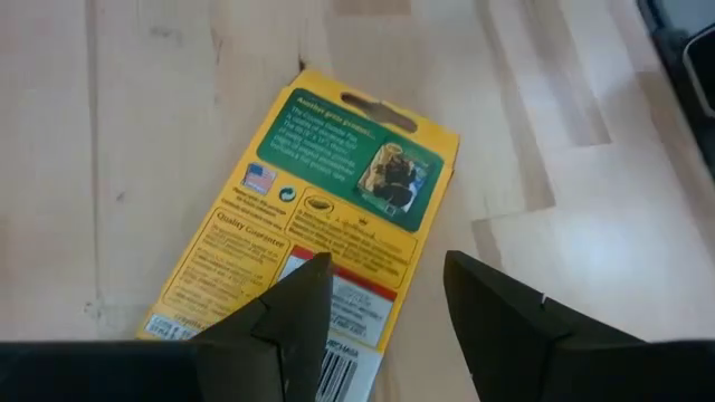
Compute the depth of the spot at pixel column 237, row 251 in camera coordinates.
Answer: Depth: 11.6 cm.
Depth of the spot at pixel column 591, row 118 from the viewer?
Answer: It's about 17.5 cm away.
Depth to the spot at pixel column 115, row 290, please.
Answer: It's roughly 11.3 cm from the lens.
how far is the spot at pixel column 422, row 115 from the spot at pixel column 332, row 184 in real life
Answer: The distance is about 5.4 cm.
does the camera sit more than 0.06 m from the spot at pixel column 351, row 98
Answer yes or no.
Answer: yes
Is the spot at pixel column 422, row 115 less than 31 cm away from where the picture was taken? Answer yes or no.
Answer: yes
